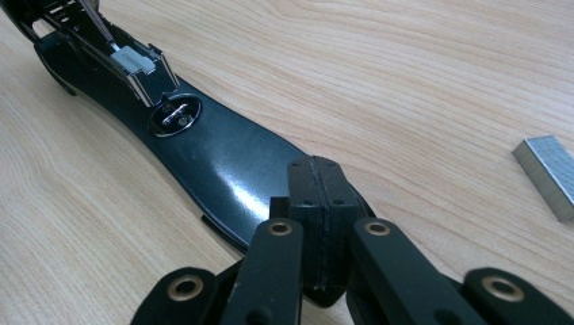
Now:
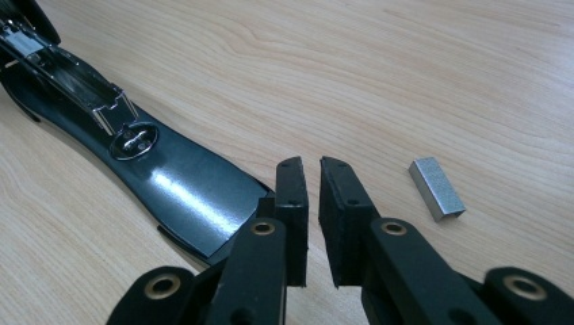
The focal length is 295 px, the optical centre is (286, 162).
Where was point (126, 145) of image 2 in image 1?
[165, 120]
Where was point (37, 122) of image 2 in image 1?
[72, 96]
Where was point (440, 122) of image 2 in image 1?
[551, 92]
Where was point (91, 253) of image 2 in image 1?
[127, 245]
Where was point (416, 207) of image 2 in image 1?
[528, 201]
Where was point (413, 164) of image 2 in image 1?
[523, 145]
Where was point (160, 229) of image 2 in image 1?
[204, 219]
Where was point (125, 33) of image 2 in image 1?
[161, 0]
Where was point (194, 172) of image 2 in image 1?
[243, 152]
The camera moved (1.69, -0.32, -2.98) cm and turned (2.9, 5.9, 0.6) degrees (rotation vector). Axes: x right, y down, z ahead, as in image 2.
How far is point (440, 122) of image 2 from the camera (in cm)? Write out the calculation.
Match in image 1: (551, 92)
Lens distortion: small
Corrected for the turn = (551, 92) rotated by (-2.9, -5.9, -0.6) degrees = (498, 110)
Disparity in x = 498 − 440 = 58 px
Pixels from centre = 498 − 286 = 212 px
Depth = (focal length × move right − pixels from centre × move ahead) ÷ disparity = (295 × 1.69 − 212 × (-2.98)) ÷ 58 = (498.55 − (-631.76)) ÷ 58 = 1130.31 ÷ 58 = 19.5 cm
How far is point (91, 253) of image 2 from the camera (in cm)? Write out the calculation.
Match in image 1: (127, 245)
Lens distortion: small
Corrected for the turn = (127, 245) rotated by (-2.9, -5.9, -0.6) degrees = (83, 269)
Disparity in y = 269 − 253 = 16 px
Pixels from centre = 269 − 162 = 107 px
Depth = (focal length × move down − pixels from centre × move ahead) ÷ disparity = (295 × (-0.32) − 107 × (-2.98)) ÷ 16 = (-94.4 − (-318.86)) ÷ 16 = 224.46 ÷ 16 = 14.0 cm
